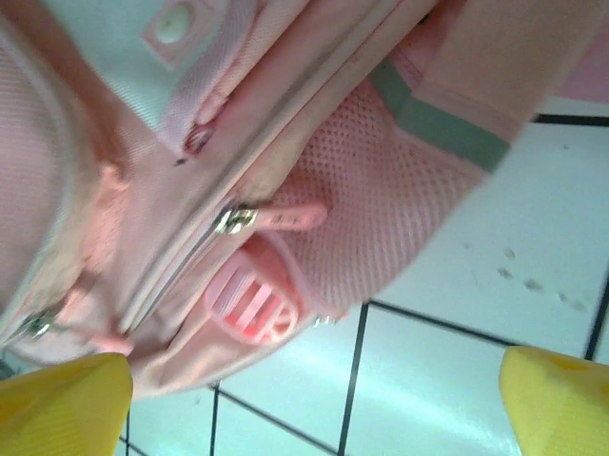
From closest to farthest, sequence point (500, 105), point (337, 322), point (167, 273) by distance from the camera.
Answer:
1. point (500, 105)
2. point (167, 273)
3. point (337, 322)

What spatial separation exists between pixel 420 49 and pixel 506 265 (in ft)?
0.331

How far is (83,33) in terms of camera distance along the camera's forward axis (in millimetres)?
141

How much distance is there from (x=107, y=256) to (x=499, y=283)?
0.571 feet

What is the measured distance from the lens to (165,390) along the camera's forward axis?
0.187 meters

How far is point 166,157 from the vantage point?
138mm

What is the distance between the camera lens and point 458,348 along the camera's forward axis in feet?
0.601

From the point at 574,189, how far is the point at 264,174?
0.127m

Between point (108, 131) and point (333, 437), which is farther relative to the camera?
point (333, 437)

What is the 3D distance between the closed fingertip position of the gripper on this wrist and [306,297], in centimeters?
6.2

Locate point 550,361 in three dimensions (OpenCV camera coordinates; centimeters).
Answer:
(5.2, 2.7, 7.9)

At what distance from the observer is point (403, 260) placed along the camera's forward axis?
135mm

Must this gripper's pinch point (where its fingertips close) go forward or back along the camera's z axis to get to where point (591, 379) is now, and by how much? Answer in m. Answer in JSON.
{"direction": "back", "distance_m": 0.022}

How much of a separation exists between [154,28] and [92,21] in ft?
0.098

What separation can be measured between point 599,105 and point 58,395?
19.6 centimetres

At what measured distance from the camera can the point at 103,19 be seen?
13.9 cm

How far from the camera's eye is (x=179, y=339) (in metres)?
0.177

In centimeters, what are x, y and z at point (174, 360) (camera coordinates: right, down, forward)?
(-6.3, 6.2, 18.1)

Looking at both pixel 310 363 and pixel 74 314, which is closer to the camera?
pixel 74 314

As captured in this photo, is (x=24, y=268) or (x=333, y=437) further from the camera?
(x=333, y=437)

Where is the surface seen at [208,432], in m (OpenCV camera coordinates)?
(-0.072, 0.152, 0.281)

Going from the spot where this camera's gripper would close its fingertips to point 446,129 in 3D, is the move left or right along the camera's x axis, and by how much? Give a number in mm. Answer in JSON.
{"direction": "right", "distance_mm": 45}

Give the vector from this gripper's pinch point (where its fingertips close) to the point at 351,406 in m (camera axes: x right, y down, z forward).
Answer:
(0.025, 0.067, 0.124)

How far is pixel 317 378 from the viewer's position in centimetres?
22.7

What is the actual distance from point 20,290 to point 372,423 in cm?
18.3

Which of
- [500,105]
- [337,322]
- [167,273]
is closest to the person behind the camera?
[500,105]

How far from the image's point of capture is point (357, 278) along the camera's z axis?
5.63 inches
